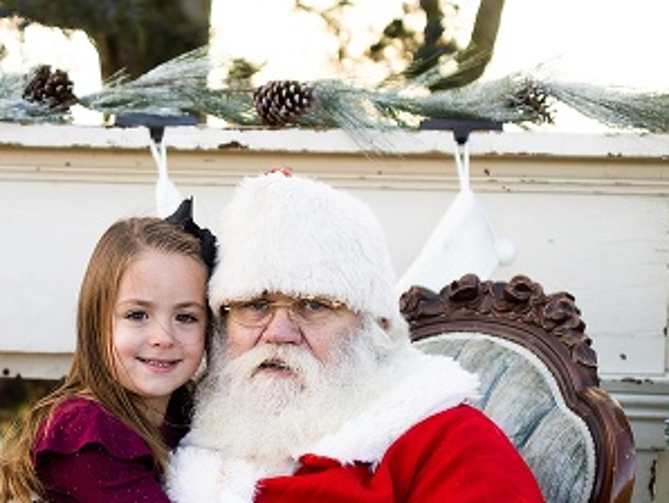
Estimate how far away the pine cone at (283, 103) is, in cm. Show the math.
Opposite edges: (251, 101), (316, 101)
Real size ≈ 14.0 cm
Apparent size = 316 − 251 = 65 px
Focal length ≈ 1330 px
Distance from the camera = focal length × real size / apparent size = 1330 × 14.0 / 65 = 286.5 cm
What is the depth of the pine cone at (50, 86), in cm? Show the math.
Opposite edges: (24, 81), (78, 100)
Real size ≈ 12.7 cm
Apparent size = √((78 − 24)² + (100 − 81)²) = 57 px
Distance from the camera = focal length × real size / apparent size = 1330 × 12.7 / 57 = 296.3 cm
